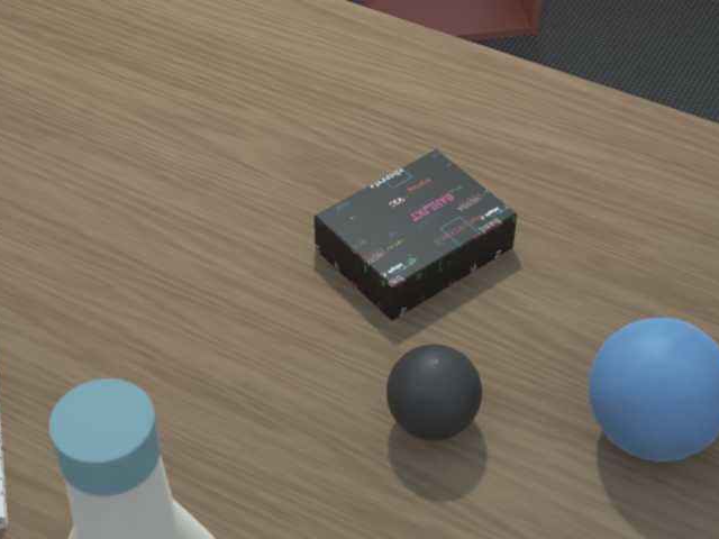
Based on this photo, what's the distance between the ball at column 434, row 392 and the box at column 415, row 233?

About 12.1 cm.

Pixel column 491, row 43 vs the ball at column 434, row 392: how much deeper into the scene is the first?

About 154.1 cm.

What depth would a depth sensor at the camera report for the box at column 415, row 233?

About 72.1 cm.

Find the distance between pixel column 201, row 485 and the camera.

About 64.3 cm.

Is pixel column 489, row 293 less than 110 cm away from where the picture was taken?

Yes.

